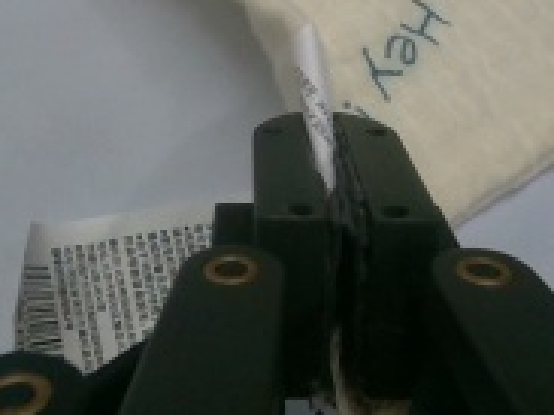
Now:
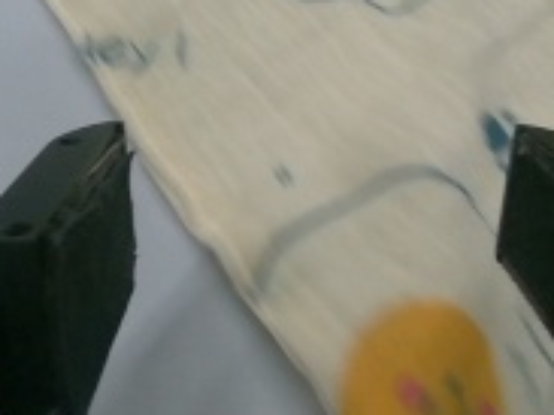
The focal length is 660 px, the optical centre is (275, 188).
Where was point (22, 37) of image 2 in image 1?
out of view
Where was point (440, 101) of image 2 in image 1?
out of view
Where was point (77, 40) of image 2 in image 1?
out of view
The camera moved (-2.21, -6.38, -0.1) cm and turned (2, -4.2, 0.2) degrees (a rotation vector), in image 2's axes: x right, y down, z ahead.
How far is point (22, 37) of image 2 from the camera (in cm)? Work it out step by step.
Match in image 1: out of view, so can't triangulate
Estimated depth ≈ 16.7 cm
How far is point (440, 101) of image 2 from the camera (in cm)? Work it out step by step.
Match in image 1: out of view, so can't triangulate
Estimated depth ≈ 16.7 cm
